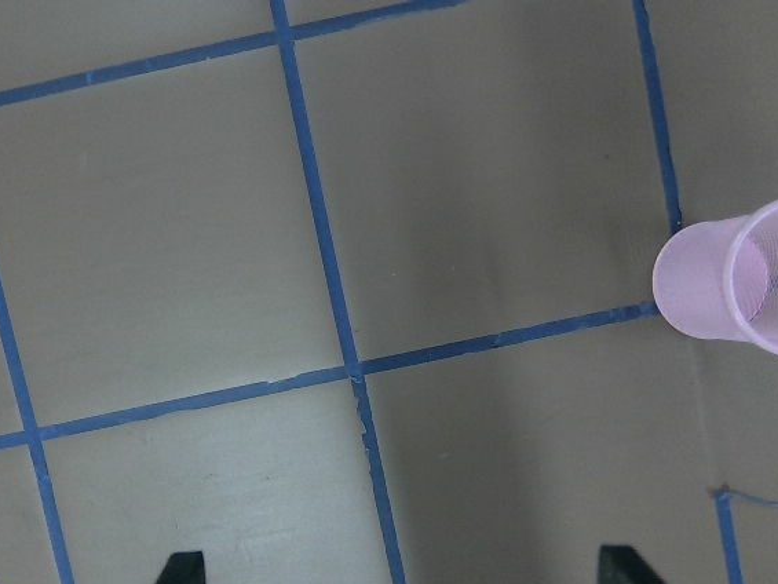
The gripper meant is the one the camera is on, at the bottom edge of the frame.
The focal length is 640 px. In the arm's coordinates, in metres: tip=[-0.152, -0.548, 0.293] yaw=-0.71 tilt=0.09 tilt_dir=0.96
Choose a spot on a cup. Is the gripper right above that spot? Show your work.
Cup: at (731, 283)
Where the gripper would land: (373, 403)
Offset right in the image ≈ 0.198 m
Offset up in the image ≈ 0.077 m
Image right, in the arm's axes = (cos(yaw), sin(yaw)) = (cos(-0.71), sin(-0.71)) = (0.758, -0.652)
Image up, in the arm's axes = (-sin(yaw), cos(yaw)) = (0.652, 0.758)
Move = offset right · image right + offset up · image up = 0.198 · (0.758, -0.652) + 0.077 · (0.652, 0.758) = (0.200, -0.071) m
Goal = tip + move = (-0.152, -0.548) + (0.200, -0.071) = (0.048, -0.619) m
Distance to move = √(0.200² + (-0.071)²) = 0.212 m
Lined up (within 0.02 m)? 0.212 ≥ 0.02, so no
